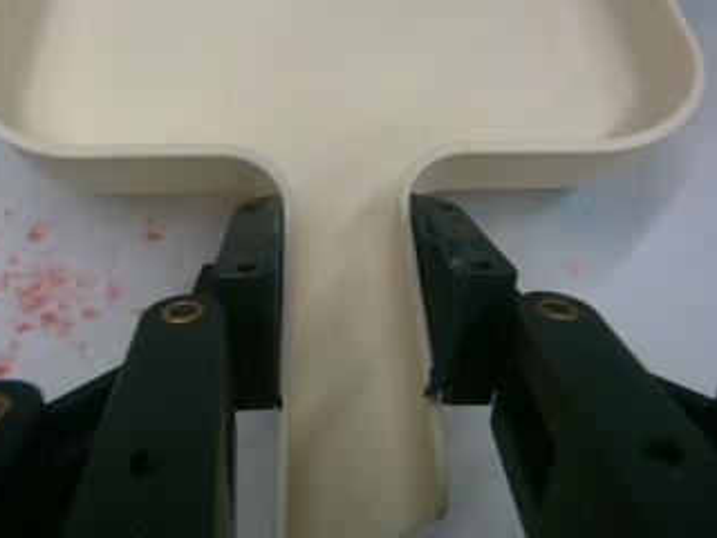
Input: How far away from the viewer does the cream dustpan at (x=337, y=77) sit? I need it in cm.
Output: 14.1
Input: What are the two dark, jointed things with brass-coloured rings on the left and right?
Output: Robot gripper fingers
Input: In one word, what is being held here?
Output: Dustpan
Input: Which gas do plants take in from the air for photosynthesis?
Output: Carbon dioxide
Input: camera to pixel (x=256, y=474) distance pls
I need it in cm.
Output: 10.5
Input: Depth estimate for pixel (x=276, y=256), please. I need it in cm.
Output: 8.3
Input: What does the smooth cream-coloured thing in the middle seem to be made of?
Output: It seems to be made of plastic.
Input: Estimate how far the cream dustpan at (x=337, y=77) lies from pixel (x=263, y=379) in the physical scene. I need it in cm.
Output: 9.5
